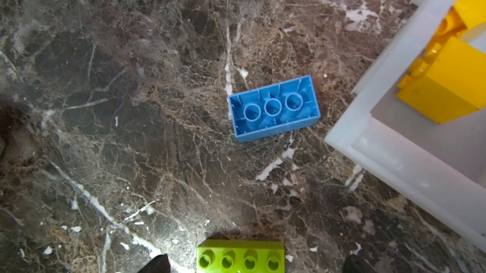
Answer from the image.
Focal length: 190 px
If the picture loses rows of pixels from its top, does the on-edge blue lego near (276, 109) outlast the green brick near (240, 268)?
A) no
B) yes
A
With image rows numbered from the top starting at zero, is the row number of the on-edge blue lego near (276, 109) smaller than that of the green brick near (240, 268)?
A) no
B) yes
B
